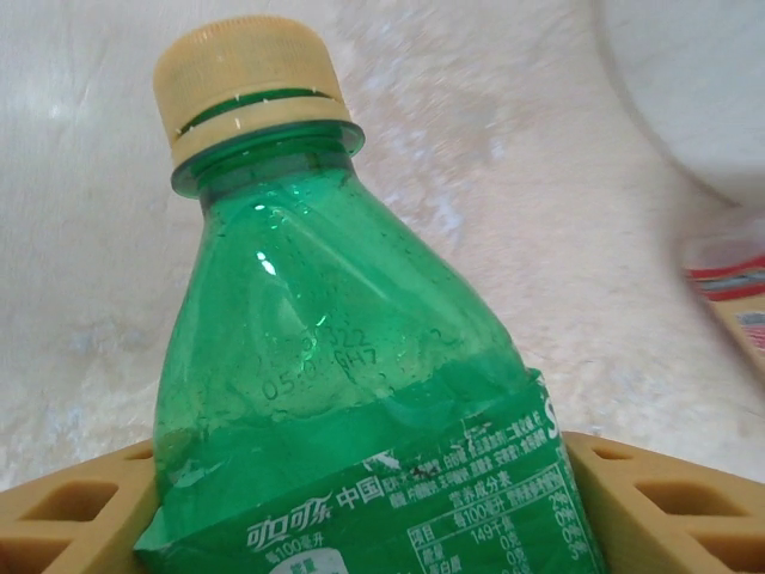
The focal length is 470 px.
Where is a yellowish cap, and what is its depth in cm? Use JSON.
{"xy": [230, 60], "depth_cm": 6.5}
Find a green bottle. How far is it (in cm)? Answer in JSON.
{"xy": [356, 423], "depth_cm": 5.6}
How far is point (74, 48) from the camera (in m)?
0.20
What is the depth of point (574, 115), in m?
0.23
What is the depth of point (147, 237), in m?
0.19
